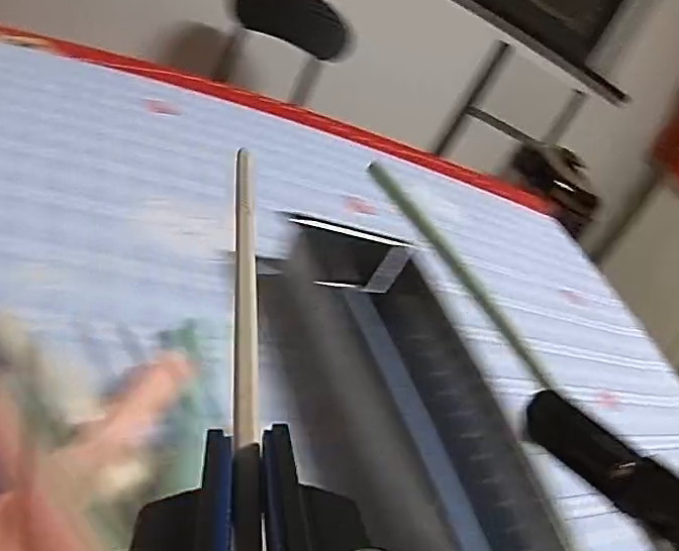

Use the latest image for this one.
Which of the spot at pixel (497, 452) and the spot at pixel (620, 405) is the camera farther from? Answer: spot at pixel (620, 405)
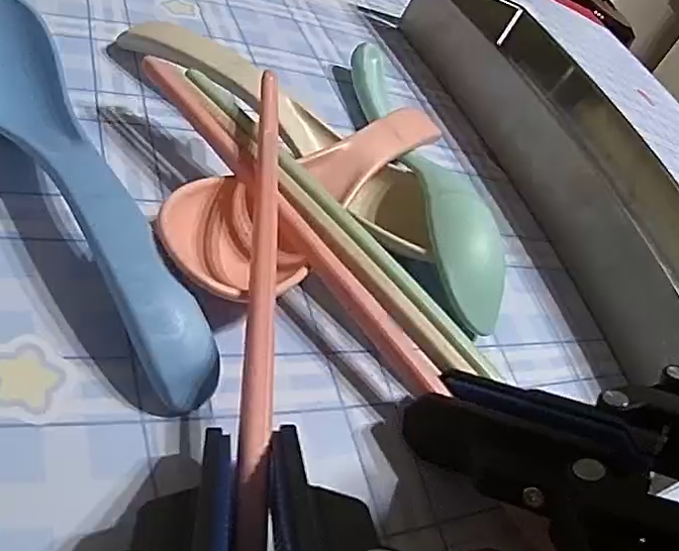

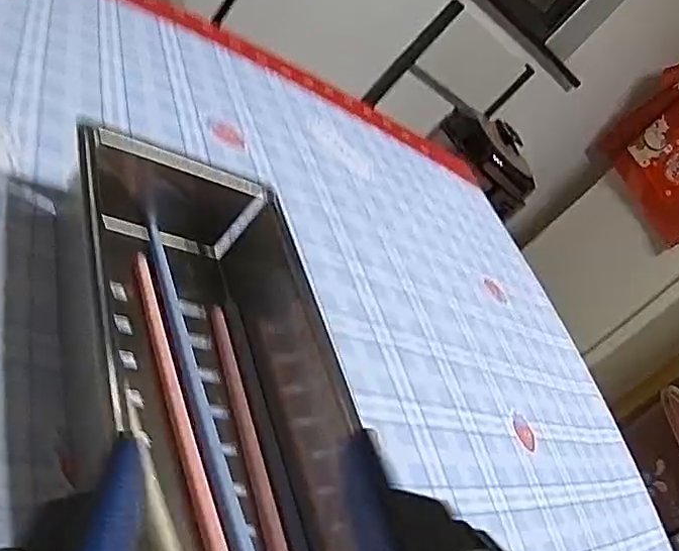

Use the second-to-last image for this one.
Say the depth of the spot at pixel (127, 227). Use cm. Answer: 13.3
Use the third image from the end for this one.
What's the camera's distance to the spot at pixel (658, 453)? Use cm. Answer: 47.4
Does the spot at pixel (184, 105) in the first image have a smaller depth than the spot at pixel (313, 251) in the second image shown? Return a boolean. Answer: False
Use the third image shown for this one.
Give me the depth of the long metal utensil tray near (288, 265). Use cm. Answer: 25.0
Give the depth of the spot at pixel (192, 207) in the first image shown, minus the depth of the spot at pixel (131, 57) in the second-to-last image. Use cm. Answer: 18.7
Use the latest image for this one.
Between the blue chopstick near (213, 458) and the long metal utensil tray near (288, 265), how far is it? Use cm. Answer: 8.4
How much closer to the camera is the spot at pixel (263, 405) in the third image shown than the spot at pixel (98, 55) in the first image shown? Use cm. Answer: 28.5
